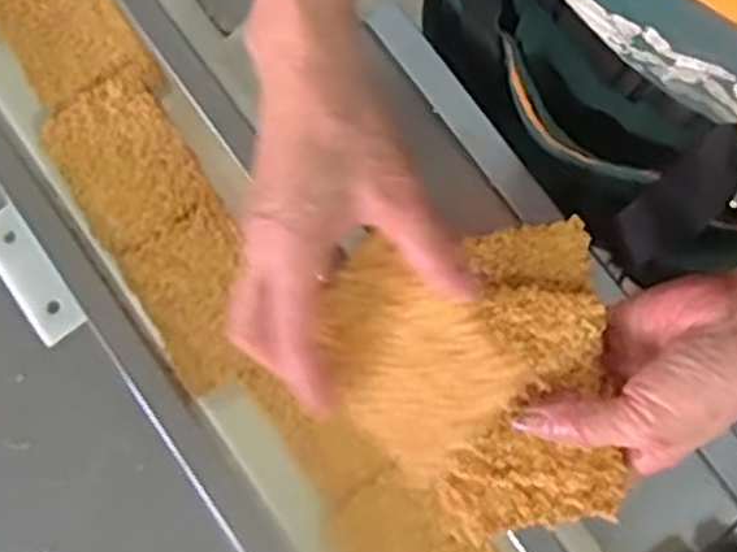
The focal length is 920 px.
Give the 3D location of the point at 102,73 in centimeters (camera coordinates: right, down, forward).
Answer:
(-15.4, -12.0, 53.8)

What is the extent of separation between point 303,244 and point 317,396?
69mm

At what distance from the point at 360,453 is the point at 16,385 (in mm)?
199

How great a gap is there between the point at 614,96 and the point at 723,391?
13.8cm

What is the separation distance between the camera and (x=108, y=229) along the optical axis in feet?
1.760

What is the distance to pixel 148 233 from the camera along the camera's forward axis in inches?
21.01

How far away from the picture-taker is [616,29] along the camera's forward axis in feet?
0.966

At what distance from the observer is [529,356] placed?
1.392 ft

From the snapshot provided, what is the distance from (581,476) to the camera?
16.86 inches

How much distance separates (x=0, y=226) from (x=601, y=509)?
0.368 meters

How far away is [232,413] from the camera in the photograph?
52.1cm

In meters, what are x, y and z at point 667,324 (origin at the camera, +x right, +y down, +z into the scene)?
(0.132, 0.020, 0.401)

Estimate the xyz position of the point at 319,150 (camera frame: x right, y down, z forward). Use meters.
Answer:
(-0.019, -0.051, 0.362)

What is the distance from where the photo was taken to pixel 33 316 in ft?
1.784

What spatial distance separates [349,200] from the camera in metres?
0.362

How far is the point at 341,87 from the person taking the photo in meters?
0.357
